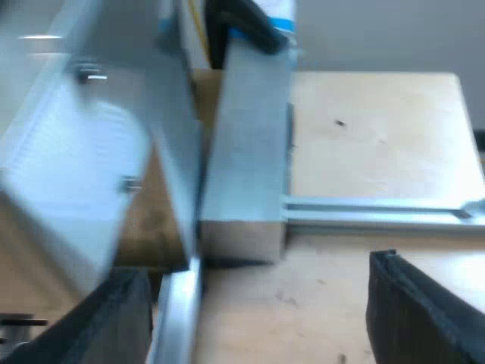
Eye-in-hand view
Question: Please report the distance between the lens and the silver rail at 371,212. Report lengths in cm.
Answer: 48.2 centimetres

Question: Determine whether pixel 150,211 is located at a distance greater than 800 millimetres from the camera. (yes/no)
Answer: no

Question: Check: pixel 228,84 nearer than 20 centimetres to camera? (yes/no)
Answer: no

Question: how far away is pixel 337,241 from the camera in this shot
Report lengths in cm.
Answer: 49.3 centimetres

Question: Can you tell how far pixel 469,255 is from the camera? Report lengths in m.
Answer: 0.477 metres

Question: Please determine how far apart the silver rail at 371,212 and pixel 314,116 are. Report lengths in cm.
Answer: 17.7 centimetres

